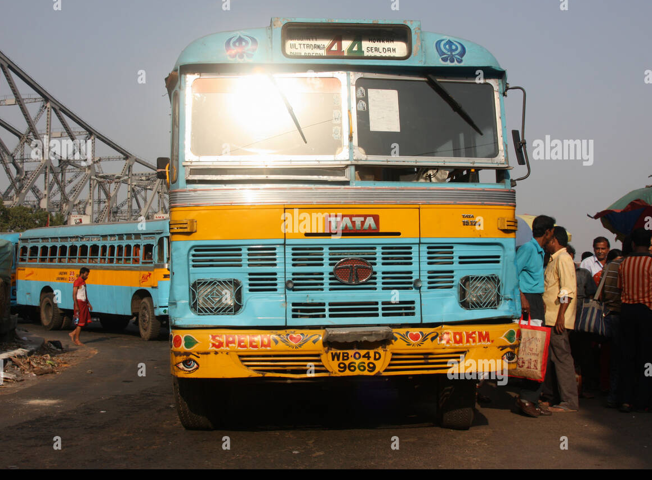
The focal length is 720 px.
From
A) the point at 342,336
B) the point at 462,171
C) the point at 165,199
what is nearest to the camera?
the point at 342,336

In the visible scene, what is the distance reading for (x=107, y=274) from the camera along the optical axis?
710 inches

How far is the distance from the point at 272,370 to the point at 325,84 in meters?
2.24

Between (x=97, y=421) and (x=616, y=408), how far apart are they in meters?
4.98

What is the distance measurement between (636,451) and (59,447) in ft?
14.2

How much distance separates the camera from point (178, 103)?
5685 mm

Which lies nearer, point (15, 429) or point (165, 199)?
point (15, 429)

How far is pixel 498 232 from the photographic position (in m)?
5.65

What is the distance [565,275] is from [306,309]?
2.74m

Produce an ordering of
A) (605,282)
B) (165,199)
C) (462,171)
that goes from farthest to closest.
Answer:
(165,199)
(605,282)
(462,171)

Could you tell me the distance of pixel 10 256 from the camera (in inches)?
462

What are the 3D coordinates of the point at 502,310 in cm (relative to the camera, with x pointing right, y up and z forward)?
(136, -54, 559)

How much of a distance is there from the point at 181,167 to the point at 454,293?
7.48ft

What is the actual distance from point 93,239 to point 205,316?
14443 millimetres

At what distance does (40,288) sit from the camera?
68.7 ft

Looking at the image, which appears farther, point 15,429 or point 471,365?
point 15,429

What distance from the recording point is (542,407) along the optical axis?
674cm

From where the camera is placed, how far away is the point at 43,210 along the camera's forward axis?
249 feet

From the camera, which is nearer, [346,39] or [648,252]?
[346,39]

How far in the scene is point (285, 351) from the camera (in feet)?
16.9

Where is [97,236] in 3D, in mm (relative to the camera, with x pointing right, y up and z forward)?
(-5918, 81, 18606)

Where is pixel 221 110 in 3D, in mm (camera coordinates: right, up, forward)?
(-808, 999, 5597)

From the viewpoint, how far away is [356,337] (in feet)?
16.8
